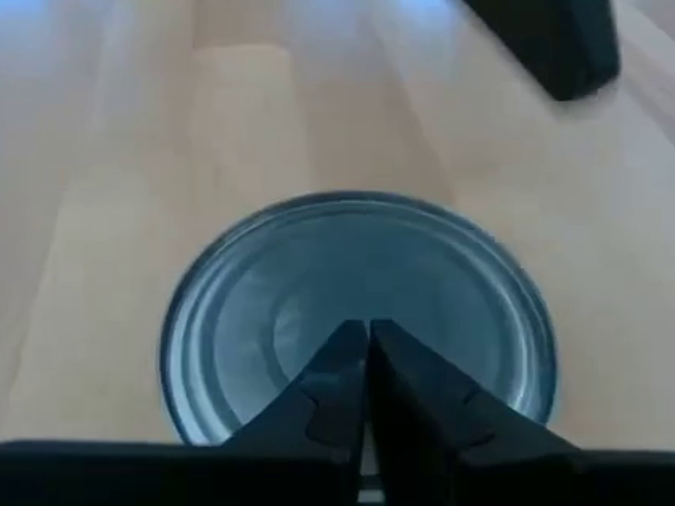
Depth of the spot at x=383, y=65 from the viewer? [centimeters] About 24.6 cm.
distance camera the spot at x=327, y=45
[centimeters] About 25.7 cm.
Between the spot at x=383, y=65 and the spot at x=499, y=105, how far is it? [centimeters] About 5.8 cm.
